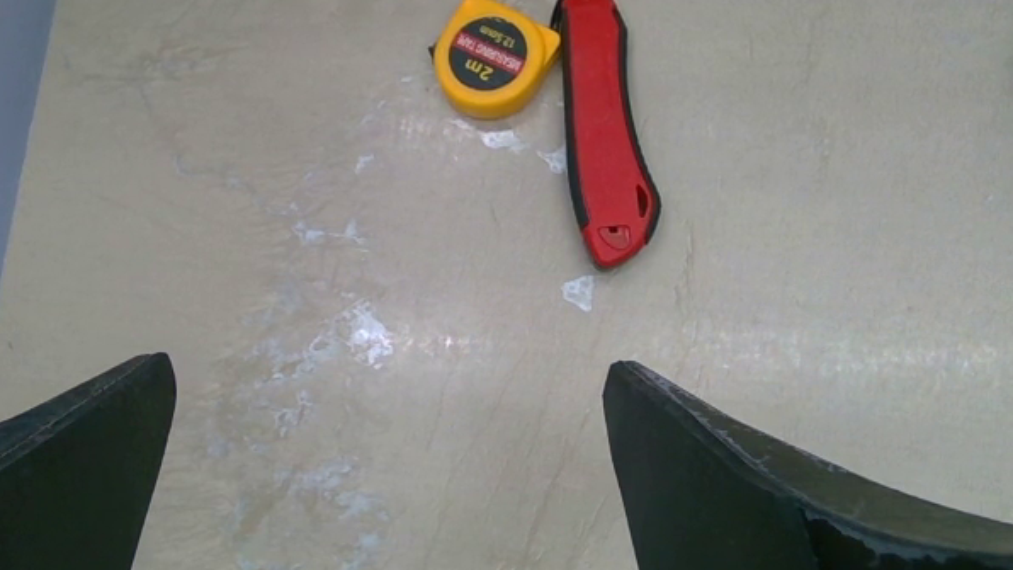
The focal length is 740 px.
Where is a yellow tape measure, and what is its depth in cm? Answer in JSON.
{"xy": [497, 48], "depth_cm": 37.4}
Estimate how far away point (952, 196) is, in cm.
33.8
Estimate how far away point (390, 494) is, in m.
0.368
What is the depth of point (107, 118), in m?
0.439
